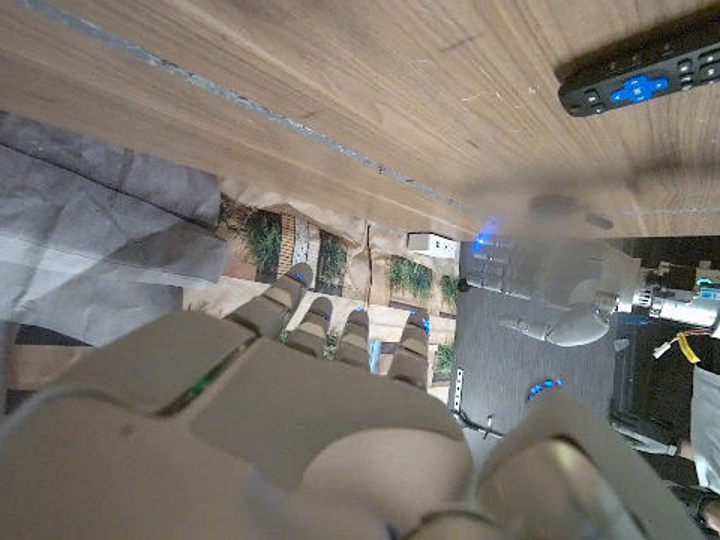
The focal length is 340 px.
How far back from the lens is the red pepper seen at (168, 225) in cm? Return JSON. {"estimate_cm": null}
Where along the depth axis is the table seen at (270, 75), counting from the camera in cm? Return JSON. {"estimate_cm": 27.1}
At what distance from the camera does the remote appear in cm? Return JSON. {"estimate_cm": 16.5}
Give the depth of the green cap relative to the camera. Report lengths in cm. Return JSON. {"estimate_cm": null}
